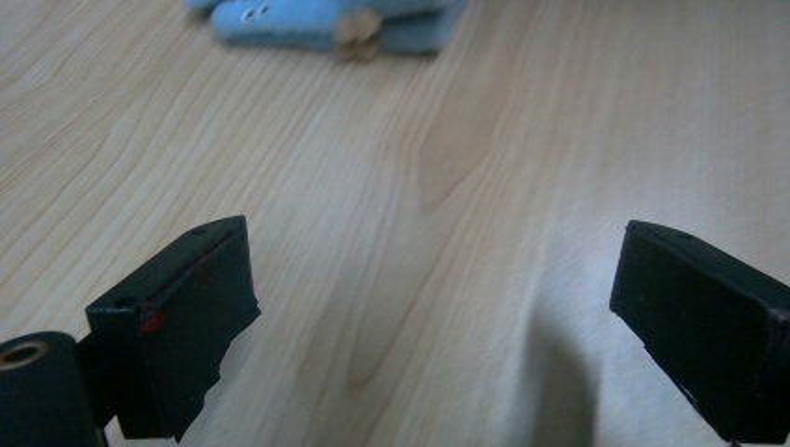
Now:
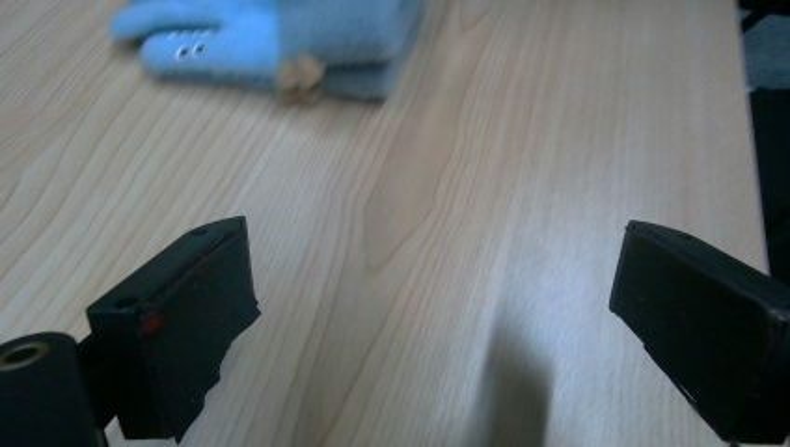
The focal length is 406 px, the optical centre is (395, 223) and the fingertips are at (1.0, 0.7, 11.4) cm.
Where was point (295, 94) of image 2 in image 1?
[352, 48]
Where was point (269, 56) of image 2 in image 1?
[328, 12]
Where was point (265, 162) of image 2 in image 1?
[324, 113]
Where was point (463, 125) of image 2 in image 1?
[517, 75]
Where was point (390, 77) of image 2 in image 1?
[445, 26]
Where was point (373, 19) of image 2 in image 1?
out of view
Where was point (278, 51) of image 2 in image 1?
[337, 5]
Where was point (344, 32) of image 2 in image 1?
out of view
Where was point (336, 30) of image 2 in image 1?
out of view
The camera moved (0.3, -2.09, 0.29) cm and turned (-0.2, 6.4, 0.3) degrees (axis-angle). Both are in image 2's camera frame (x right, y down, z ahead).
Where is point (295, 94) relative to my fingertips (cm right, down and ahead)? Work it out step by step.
In image 1: (352, 48)
Lens distortion: small
Corrected for the turn = (352, 48) rotated by (0.2, -6.4, -0.3) degrees = (304, 43)
Shift in y = 43 − 94 = -51 px
Pixels from centre = 43 − 223 = -180 px
Depth = (focal length × move down − pixels from centre × move ahead) ÷ shift = (406 × (-2.09) − (-180) × 0.29) ÷ (-51) = (-848.54 − (-52.2)) ÷ (-51) = -796.34 ÷ (-51) = 15.6 cm
Right of the camera = (x − centre x) × depth ÷ focal length = (295 − 395) × 15.6 ÷ 406 = -3.8 cm
Down from the camera = (y − centre y) × depth ÷ focal length = (94 − 223) × 15.6 ÷ 406 = -5.0 cm
Offset = (right, down, depth) − fingertips = (-3.8, -5.0, 15.6) − (1.0, 0.7, 11.4) = (-4.8, -5.7, 4.2) cm
Between the fingers? no
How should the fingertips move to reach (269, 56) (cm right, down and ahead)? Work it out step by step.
In image 1: (328, 12)
Lens distortion: small
Corrected for the turn = (328, 12) rotated by (0.2, -6.4, -0.3) degrees = (279, 5)
Shift in y = 5 − 56 = -51 px
Pixels from centre = 5 − 223 = -218 px
Depth = (focal length × move down − pixels from centre × move ahead) ÷ shift = (406 × (-2.09) − (-218) × 0.29) ÷ (-51) = (-848.54 − (-63.22)) ÷ (-51) = -785.32 ÷ (-51) = 15.4 cm
Right of the camera = (x − centre x) × depth ÷ focal length = (269 − 395) × 15.4 ÷ 406 = -4.8 cm
Down from the camera = (y − centre y) × depth ÷ focal length = (56 − 223) × 15.4 ÷ 406 = -6.3 cm
Offset = (right, down, depth) − fingertips = (-4.8, -6.3, 15.4) − (1.0, 0.7, 11.4) = (-5.8, -7.0, 4.0) cm
Between the fingers? no
